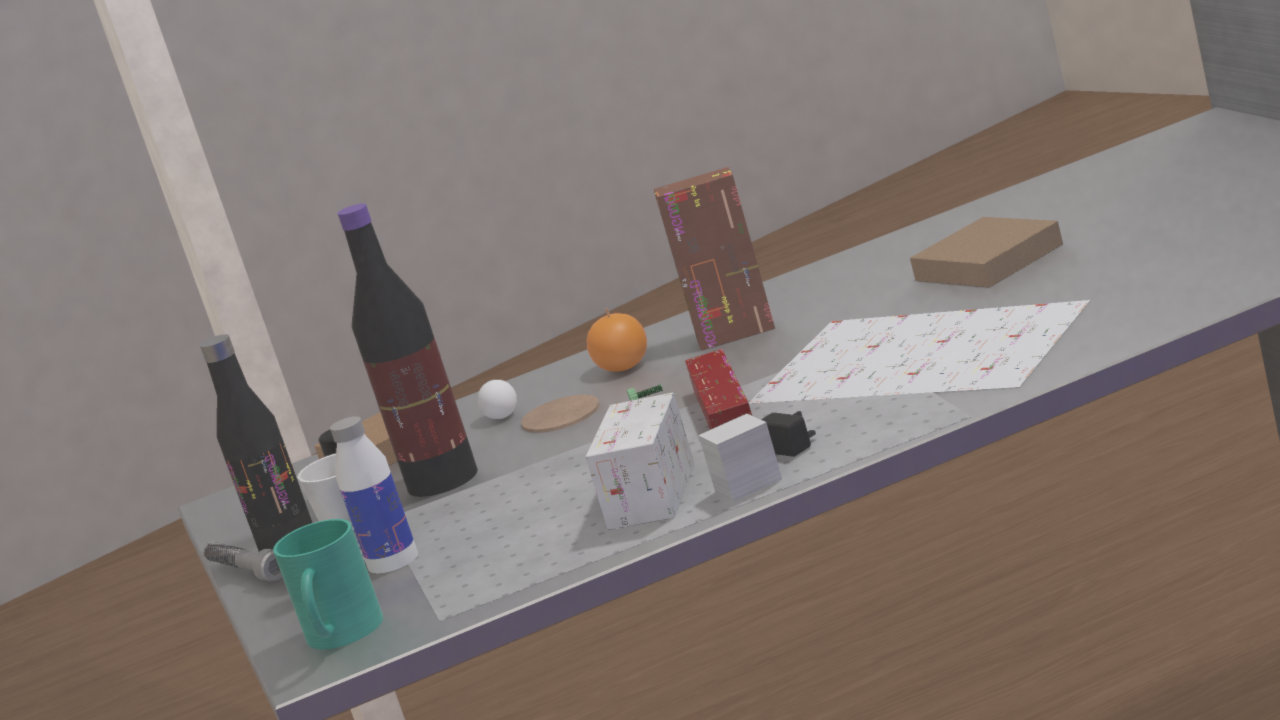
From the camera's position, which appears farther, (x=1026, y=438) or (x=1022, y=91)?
(x=1022, y=91)

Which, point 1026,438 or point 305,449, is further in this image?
point 1026,438

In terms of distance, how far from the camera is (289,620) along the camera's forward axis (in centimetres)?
211.4

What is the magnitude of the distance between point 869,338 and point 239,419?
659 mm

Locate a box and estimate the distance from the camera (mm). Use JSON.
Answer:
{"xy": [640, 461], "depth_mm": 2068}

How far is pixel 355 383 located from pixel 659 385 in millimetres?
3171

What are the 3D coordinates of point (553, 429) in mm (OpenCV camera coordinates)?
(-91, 73, 2394)

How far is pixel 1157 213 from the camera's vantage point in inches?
98.64

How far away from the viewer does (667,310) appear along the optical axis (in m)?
5.724

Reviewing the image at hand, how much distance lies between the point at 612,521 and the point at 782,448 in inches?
7.08

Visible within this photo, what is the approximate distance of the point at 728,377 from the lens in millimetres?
2284

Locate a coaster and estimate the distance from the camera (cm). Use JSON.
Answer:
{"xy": [560, 413], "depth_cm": 242.7}

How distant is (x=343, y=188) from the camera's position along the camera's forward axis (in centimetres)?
540.5

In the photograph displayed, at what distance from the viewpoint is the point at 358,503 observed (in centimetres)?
213.3

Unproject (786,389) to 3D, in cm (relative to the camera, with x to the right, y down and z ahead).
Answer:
(14.9, 3.0, 231.3)

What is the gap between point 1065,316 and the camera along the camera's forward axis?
228.6 centimetres

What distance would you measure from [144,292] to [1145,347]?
134.57 inches

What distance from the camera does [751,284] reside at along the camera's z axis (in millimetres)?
2484

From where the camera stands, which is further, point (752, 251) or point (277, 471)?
point (752, 251)
